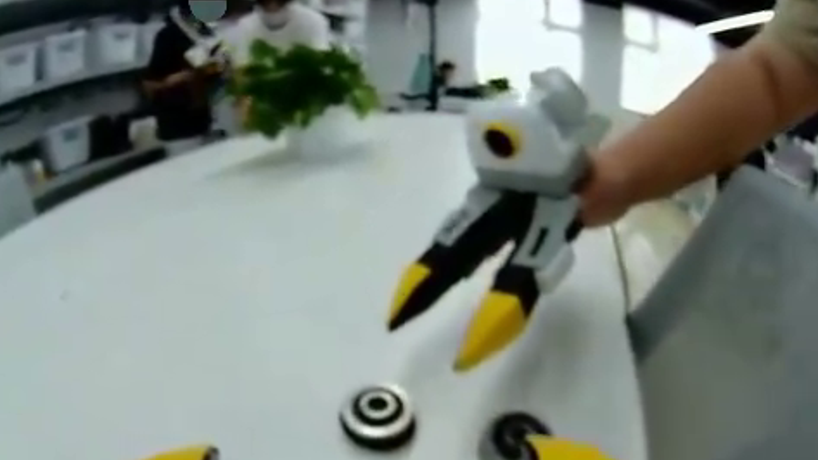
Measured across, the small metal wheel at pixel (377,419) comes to 4.2 cm.
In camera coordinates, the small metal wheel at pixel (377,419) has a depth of 19.4 cm.
